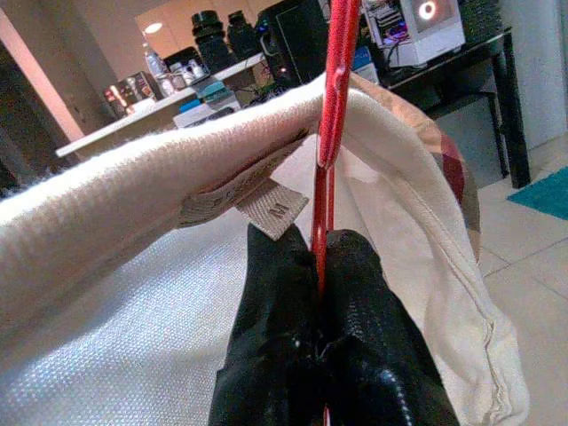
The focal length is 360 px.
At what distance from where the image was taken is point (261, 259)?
0.234ft

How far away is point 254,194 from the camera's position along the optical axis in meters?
0.081

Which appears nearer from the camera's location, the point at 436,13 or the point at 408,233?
the point at 408,233

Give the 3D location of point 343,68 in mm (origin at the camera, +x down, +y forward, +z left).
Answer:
(-25, 63, -11)

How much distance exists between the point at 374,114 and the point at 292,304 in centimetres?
5.9

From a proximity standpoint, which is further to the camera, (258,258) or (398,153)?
(398,153)

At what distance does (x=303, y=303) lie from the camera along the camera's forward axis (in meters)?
0.064

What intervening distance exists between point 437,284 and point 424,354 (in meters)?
0.094

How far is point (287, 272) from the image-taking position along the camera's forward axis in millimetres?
68

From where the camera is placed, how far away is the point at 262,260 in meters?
0.071

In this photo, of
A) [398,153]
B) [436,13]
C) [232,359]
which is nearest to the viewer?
[232,359]

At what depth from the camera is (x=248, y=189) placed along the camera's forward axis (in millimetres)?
80

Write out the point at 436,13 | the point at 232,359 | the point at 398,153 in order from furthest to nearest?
the point at 436,13, the point at 398,153, the point at 232,359

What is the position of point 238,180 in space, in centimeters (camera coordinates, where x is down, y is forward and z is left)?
(-0.6, 7.5, 0.9)

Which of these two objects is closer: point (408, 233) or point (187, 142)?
point (187, 142)

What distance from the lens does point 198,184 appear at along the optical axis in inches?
2.71

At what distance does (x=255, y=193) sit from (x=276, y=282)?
23mm

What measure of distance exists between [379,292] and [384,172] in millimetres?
69

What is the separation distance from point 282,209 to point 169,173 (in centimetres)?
2.7

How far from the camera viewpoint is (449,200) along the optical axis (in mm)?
130

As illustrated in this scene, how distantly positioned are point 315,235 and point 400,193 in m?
0.066

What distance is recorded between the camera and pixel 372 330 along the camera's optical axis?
6.0cm

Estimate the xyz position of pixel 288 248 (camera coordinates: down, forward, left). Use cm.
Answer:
(0.8, 7.3, -0.2)
